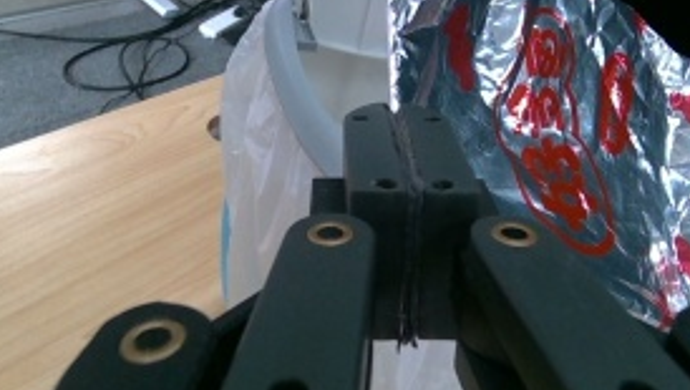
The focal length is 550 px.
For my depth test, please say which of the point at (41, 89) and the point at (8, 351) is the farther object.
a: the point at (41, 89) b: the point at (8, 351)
a
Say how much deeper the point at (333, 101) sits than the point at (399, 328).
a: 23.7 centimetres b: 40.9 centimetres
a
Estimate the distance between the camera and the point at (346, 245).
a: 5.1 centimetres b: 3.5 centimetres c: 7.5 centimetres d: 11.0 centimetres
c
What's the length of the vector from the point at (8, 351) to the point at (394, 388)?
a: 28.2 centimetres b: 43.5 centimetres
a
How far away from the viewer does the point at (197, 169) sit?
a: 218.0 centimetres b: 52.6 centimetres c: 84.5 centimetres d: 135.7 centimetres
b
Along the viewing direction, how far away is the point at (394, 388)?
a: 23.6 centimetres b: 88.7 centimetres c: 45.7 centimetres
a
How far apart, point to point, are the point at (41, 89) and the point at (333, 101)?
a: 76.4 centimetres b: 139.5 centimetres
b
